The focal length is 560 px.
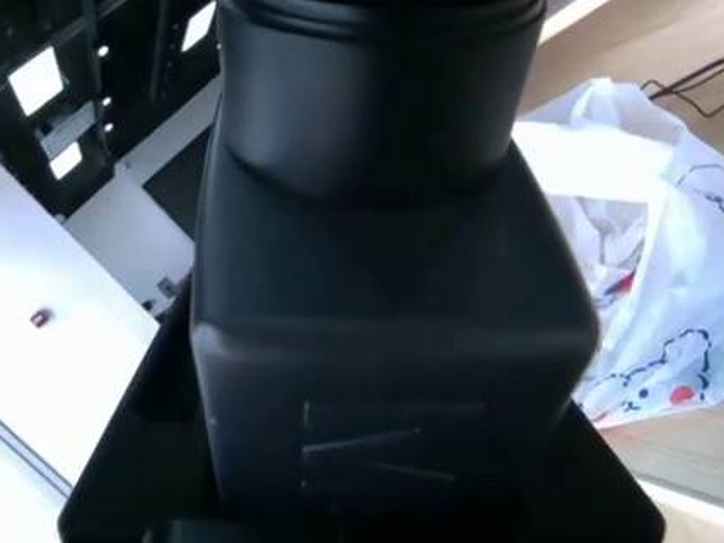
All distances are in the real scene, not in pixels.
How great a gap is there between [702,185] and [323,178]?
0.397 metres

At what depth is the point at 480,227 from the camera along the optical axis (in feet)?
0.207

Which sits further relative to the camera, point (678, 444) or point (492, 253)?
point (678, 444)

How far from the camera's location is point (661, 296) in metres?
0.381

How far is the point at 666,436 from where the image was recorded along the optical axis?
1.183 ft

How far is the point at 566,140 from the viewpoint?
50.0cm

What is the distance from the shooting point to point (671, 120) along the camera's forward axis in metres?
0.449

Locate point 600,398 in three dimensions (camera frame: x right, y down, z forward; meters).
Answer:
(0.150, 0.081, 0.373)

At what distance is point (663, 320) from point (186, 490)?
37.7cm

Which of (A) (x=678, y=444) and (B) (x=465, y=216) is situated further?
(A) (x=678, y=444)

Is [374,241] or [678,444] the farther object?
[678,444]

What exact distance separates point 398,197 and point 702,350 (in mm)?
356

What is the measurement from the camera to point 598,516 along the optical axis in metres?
0.073

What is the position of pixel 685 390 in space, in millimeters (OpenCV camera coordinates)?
(192, 71, 357)

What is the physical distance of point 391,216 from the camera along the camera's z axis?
0.207 ft

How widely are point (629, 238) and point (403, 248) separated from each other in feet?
1.613

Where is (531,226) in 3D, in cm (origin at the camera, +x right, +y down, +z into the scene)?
(1.9, -0.5, 6.4)

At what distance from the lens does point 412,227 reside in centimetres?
6.2

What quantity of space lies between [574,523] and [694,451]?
0.324 m

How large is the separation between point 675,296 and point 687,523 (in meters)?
0.135

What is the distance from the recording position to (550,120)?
0.535 meters
